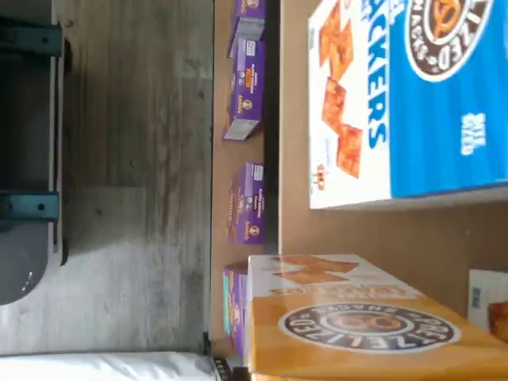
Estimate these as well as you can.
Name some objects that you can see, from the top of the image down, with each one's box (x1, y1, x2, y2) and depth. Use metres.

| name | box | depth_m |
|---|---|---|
| blue cracker box | [309, 0, 508, 209] | 0.202 |
| purple snack box | [228, 0, 267, 58] | 0.815 |
| purple snack box | [224, 38, 265, 140] | 0.802 |
| purple snack box | [228, 163, 264, 244] | 0.787 |
| purple snack box | [223, 261, 248, 357] | 0.818 |

